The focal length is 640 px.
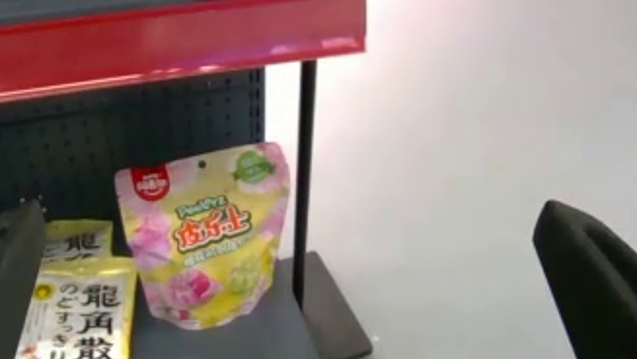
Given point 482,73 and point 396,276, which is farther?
point 482,73

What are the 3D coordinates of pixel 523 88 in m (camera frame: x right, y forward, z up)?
(0.656, 2.223, 0.285)

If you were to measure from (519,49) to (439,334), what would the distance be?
4.320ft

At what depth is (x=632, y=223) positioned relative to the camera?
181.9cm

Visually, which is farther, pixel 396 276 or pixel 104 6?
pixel 396 276

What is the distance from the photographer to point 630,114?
7.188 feet

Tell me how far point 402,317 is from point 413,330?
4.2cm

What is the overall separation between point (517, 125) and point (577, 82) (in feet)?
1.177

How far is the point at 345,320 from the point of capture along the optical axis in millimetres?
1356

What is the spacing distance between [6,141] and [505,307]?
1.167 metres

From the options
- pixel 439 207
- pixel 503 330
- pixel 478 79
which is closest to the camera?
pixel 503 330

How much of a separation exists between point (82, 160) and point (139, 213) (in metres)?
0.213

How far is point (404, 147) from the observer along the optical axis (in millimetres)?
1934

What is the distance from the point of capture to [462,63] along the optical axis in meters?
2.295

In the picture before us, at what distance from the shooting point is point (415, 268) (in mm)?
1576

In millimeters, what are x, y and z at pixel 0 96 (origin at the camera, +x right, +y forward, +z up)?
(-177, 348, 47)

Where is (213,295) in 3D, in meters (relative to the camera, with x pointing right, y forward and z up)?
(-0.114, 0.688, -0.127)

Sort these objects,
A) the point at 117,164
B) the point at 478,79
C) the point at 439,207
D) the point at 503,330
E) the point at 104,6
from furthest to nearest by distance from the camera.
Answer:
the point at 478,79
the point at 439,207
the point at 503,330
the point at 117,164
the point at 104,6

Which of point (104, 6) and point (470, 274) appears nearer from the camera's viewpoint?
point (104, 6)

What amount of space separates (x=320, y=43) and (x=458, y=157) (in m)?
1.575

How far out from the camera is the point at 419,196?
5.862ft

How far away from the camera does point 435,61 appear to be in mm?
2292

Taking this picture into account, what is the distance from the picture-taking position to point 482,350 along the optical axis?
140.6 cm
